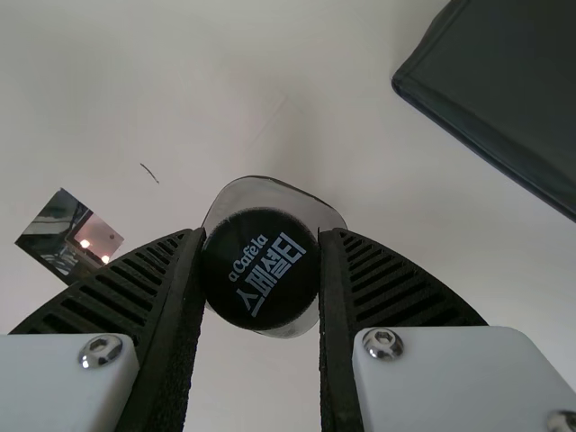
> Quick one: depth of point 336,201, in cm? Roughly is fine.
about 30 cm
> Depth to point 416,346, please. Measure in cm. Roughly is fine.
about 6 cm
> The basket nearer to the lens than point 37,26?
The camera can't see the basket from here.
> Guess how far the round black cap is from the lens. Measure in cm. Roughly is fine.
about 11 cm
